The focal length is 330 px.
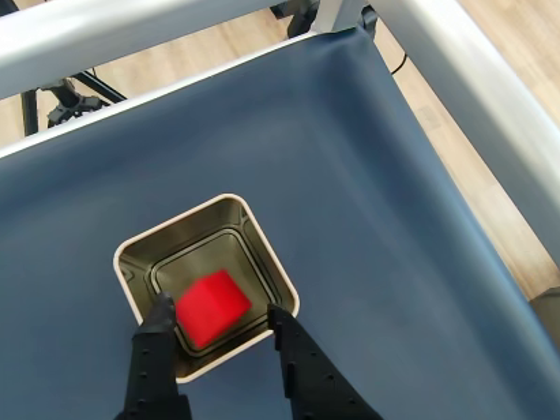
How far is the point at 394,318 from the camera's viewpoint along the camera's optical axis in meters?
0.267

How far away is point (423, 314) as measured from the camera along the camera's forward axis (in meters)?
0.273

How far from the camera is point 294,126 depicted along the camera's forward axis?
30.1 centimetres

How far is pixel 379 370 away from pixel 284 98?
0.771ft

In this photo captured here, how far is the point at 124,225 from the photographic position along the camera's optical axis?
9.82 inches

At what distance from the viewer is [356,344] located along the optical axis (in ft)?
0.835

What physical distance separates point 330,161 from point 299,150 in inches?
1.14

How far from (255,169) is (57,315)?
185 mm

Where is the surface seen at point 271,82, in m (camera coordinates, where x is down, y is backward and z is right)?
(-0.113, -0.308, -0.009)

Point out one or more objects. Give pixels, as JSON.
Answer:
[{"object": "tin", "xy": [139, 255]}, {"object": "small bright red solid cube", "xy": [211, 307]}]

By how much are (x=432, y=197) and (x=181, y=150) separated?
0.207 meters

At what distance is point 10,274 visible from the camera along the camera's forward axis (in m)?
0.227

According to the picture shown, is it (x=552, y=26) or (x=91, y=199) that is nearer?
(x=91, y=199)

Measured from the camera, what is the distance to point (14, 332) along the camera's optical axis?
21.3 centimetres

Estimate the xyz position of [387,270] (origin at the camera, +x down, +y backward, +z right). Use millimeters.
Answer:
(50, -278, 85)

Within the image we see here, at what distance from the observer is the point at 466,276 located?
0.906ft

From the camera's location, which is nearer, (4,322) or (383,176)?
(4,322)

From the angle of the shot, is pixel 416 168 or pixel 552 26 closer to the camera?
pixel 416 168
